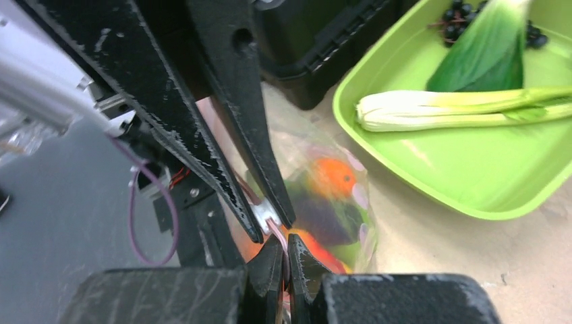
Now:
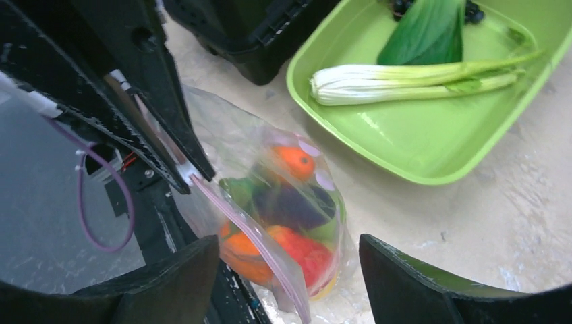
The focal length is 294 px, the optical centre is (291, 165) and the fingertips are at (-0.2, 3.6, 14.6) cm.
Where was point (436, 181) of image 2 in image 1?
[494, 216]
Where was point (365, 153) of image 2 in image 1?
[412, 180]
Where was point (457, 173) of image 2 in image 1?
[520, 208]
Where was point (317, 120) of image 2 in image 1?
[362, 145]
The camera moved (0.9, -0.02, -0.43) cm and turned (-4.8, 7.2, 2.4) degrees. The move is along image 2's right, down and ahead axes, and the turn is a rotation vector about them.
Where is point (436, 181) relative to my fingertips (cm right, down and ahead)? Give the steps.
Match in image 1: (494, 216)
Lens distortion: small
Corrected for the turn = (494, 216) rotated by (4.8, -7.2, -2.4) degrees = (443, 181)
Shift in x = 443 − 436 = 7 px, too small to triangulate
Estimated depth ≈ 33.3 cm
Right of the camera ≈ 16.6 cm
Down from the camera ≈ 1.8 cm
Offset = (right, down, depth) − fingertips = (16.6, 1.8, 33.3) − (-0.2, 3.6, 14.6) = (16.8, -1.8, 18.7) cm
Between the fingers? no
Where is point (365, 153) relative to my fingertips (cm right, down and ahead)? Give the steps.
Match in image 1: (412, 180)
Lens distortion: small
Corrected for the turn = (412, 180) rotated by (4.8, -7.2, -2.4) degrees = (371, 151)
Shift in x = 371 − 365 = 6 px, too small to triangulate
Estimated depth ≈ 35.9 cm
Right of the camera = (x − centre x) × depth ÷ focal length = (365 − 291) × 35.9 ÷ 294 = 9.0 cm
Down from the camera = (y − centre y) × depth ÷ focal length = (153 − 165) × 35.9 ÷ 294 = -1.5 cm
Offset = (right, down, depth) − fingertips = (9.0, -1.5, 35.9) − (-0.2, 3.6, 14.6) = (9.2, -5.1, 21.3) cm
Between the fingers? no
